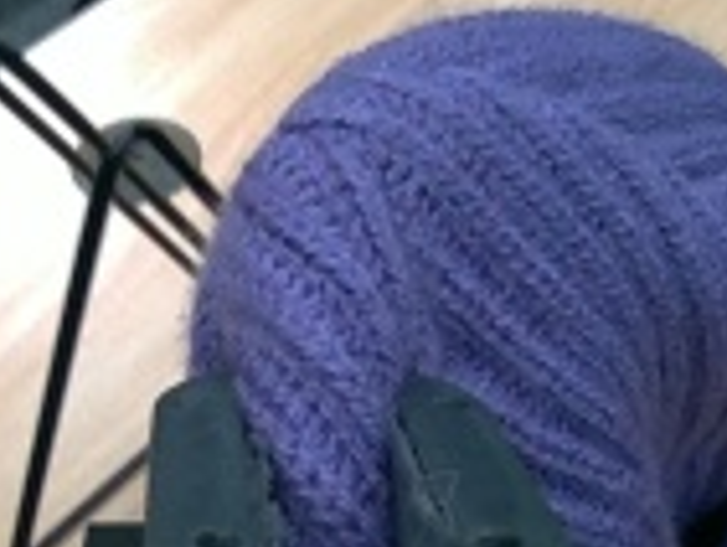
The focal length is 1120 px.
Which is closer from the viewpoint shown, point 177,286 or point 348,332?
point 348,332

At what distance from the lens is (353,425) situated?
0.318ft

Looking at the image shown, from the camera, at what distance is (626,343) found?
13.1cm

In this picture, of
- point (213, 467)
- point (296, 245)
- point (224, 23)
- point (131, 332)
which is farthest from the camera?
point (224, 23)

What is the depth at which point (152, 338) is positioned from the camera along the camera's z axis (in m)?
0.36

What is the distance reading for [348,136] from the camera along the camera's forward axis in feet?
0.41

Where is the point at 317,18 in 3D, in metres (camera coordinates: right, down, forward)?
(-0.021, -0.106, 0.485)

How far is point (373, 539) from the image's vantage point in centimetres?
9.2

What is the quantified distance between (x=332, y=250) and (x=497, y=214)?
0.064ft

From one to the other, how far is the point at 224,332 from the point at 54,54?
37.6cm

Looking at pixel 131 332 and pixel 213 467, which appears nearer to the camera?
pixel 213 467

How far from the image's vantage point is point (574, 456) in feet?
0.40

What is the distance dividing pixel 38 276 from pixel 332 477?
11.89 inches

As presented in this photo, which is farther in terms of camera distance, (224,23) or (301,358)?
(224,23)

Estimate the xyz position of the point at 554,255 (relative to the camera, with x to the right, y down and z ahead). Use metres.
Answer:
(0.020, -0.002, 0.123)

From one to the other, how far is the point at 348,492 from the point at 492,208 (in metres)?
0.04

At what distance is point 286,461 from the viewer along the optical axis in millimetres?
96

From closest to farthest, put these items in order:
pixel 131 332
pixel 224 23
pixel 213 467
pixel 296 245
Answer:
pixel 213 467 < pixel 296 245 < pixel 131 332 < pixel 224 23

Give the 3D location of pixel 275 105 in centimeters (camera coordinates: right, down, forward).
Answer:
(-3.5, -6.4, 44.3)

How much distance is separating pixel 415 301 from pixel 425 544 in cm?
3.4

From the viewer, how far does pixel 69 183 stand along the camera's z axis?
40.9 cm

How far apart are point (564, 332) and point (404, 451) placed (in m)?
0.04

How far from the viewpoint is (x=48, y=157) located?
41.7cm
